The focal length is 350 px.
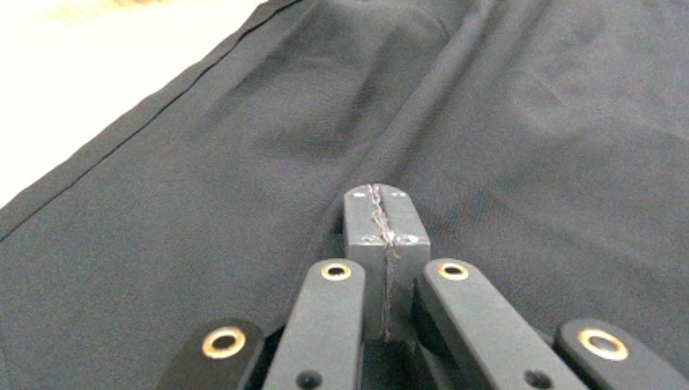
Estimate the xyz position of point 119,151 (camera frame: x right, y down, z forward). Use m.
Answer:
(-0.100, -0.019, 0.156)

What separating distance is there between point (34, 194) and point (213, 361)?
145 mm

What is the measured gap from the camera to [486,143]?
0.156 metres

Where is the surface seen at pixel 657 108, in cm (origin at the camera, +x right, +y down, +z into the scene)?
(14.7, -4.1, 16.5)

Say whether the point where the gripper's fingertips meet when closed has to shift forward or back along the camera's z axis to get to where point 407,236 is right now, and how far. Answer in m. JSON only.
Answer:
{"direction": "back", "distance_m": 0.032}

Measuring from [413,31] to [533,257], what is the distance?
12.8 cm

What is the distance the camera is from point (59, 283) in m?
0.127

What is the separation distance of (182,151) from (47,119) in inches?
2.70

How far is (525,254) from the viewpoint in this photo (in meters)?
0.133

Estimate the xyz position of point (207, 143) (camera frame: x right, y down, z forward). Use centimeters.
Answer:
(-6.2, -2.3, 15.9)

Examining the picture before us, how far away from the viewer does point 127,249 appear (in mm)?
132

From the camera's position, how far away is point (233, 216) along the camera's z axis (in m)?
0.140

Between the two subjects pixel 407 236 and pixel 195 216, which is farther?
pixel 195 216

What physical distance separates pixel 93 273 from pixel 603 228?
19.4 cm

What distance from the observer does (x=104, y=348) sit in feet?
0.381

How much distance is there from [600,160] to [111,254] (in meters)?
0.202

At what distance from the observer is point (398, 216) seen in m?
0.088

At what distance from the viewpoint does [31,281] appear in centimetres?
12.8

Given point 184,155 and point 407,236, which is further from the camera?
point 184,155

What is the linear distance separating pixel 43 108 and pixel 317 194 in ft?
0.468

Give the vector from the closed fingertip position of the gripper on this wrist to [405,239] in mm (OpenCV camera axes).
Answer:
(5, 4, -33)

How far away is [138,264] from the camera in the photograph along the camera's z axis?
12.9 cm

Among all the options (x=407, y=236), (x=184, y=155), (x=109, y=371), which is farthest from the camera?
(x=184, y=155)

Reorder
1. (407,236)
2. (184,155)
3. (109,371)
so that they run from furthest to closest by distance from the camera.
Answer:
(184,155), (109,371), (407,236)

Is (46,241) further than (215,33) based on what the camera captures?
No

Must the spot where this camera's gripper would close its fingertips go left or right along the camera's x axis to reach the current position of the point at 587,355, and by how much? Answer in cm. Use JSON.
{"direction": "right", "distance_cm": 2.7}

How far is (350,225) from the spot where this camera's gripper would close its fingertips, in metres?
0.027
